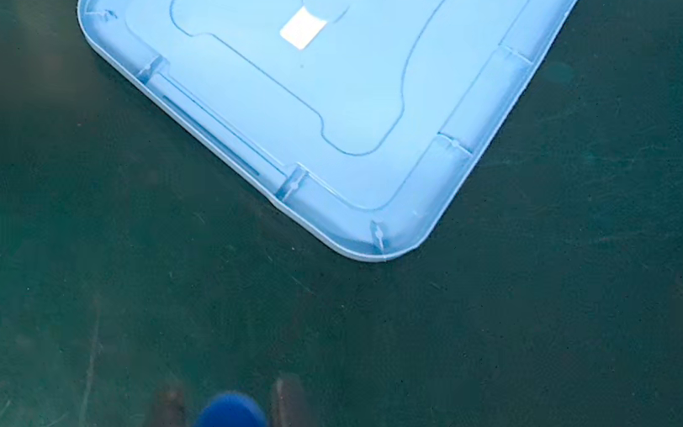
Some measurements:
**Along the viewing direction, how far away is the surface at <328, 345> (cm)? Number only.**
30

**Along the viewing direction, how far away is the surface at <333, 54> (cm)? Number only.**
35

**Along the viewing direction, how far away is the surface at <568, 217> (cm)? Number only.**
35

